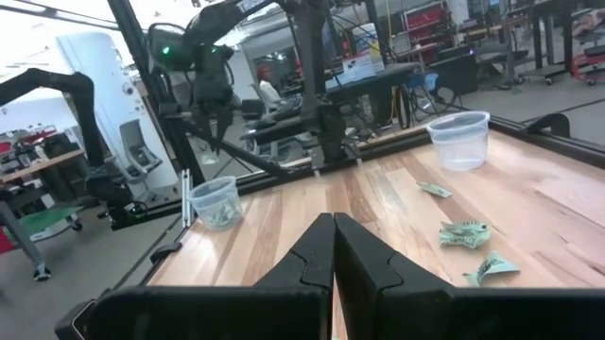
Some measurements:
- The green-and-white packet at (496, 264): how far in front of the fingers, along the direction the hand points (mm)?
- About 176 millimeters.
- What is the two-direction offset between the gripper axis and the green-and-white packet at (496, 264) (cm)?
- 19.7 centimeters right and 15.3 centimeters down.
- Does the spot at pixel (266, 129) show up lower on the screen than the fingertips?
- No.
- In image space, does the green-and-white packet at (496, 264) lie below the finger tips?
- Yes.
